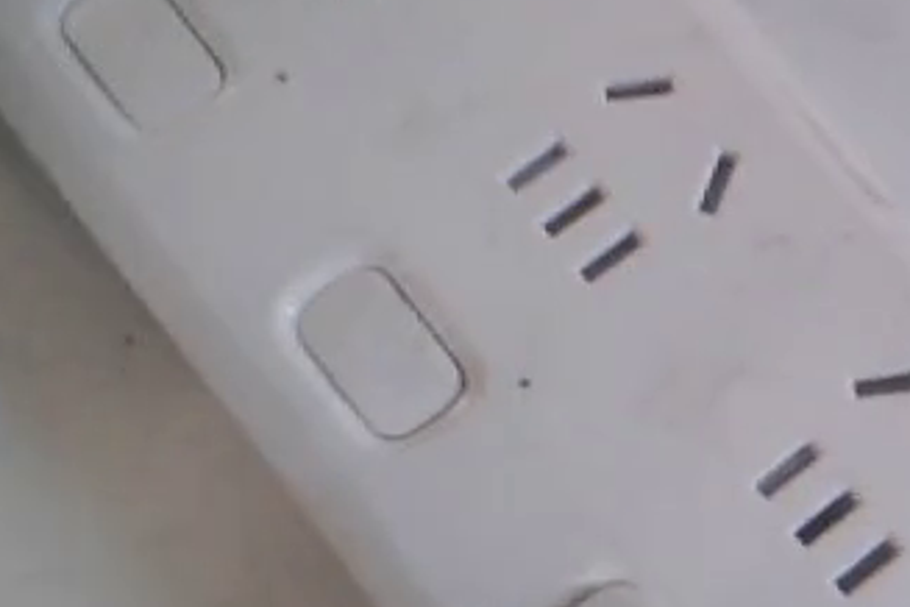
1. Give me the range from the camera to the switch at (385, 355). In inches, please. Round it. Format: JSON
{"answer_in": 6}
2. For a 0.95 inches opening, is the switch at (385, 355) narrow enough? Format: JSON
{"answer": true}
